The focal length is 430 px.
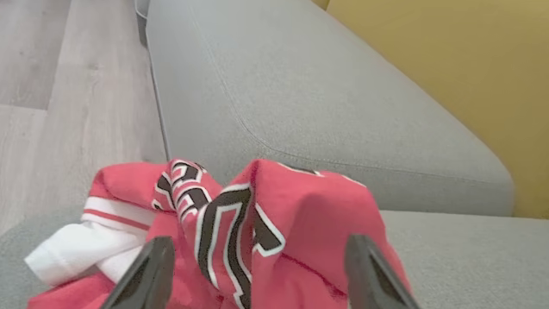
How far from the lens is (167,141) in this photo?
0.912 meters

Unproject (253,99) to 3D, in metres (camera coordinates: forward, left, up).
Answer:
(0.691, 0.033, 0.086)

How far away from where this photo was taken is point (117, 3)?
205.7 centimetres

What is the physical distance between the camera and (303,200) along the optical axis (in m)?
0.177

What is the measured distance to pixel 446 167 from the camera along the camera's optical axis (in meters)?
0.726

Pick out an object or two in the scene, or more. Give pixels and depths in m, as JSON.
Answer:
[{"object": "clothing", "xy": [256, 284], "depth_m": 0.173}, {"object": "yellow backrest", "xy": [523, 41], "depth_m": 0.879}]

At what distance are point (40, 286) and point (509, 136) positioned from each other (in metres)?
0.857

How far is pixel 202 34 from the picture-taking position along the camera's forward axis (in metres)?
0.940

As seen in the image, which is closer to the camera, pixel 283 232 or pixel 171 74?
pixel 283 232

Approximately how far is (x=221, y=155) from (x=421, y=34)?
2.532 ft

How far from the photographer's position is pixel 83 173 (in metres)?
0.952

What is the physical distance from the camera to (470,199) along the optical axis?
2.468 feet

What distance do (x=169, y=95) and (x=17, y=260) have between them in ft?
2.258

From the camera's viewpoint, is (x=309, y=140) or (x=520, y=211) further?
(x=520, y=211)

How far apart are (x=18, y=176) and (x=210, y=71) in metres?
0.473

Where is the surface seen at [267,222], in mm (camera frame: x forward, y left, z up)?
(178, 3, -29)

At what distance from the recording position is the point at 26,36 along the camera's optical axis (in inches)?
56.91

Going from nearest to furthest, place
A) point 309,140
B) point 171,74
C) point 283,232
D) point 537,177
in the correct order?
point 283,232 < point 309,140 < point 537,177 < point 171,74
